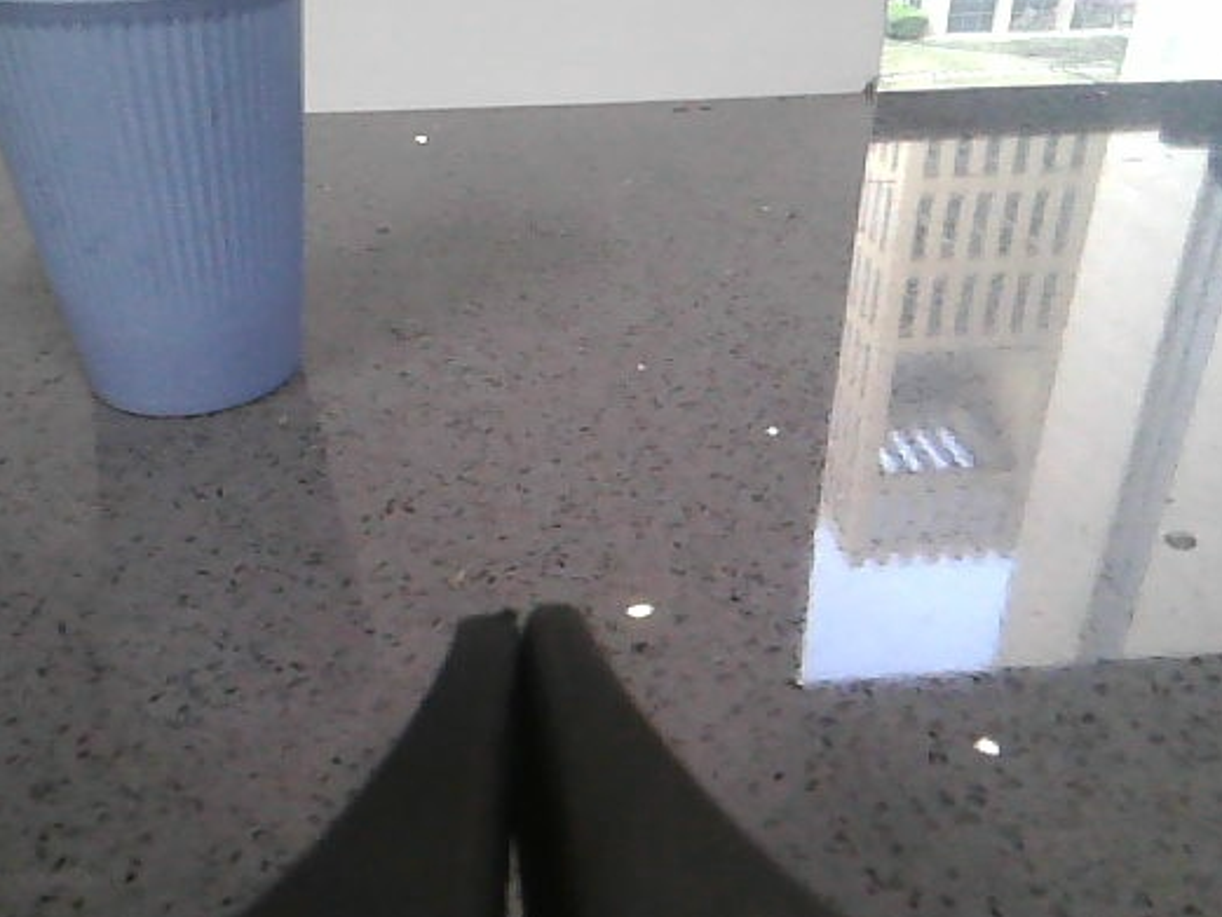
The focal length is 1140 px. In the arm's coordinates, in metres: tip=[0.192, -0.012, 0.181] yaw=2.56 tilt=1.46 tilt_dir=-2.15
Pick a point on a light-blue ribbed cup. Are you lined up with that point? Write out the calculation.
Light-blue ribbed cup: pixel (134, 62)
Going straight down, the gripper lands: below the picture
Error right in the picture ≈ -0.080 m
Error up in the picture ≈ 0.159 m
Picture right, in the arm's axes = (cos(yaw), sin(yaw)) = (cos(2.56), sin(2.56)) = (-0.836, 0.549)
Picture up, in the arm's axes = (-sin(yaw), cos(yaw)) = (-0.549, -0.836)
Move = error right × picture right + error up × picture up = -0.080 × (-0.836, 0.549) + 0.159 × (-0.549, -0.836) = (-0.020, -0.177) m
New position = tip + move = (0.192, -0.012) + (-0.020, -0.177) = (0.172, -0.189) m
Distance to move = √((-0.020)² + (-0.177)²) = 0.178 m
Lined up (within 0.02 m)? 0.178 ≥ 0.02, so no
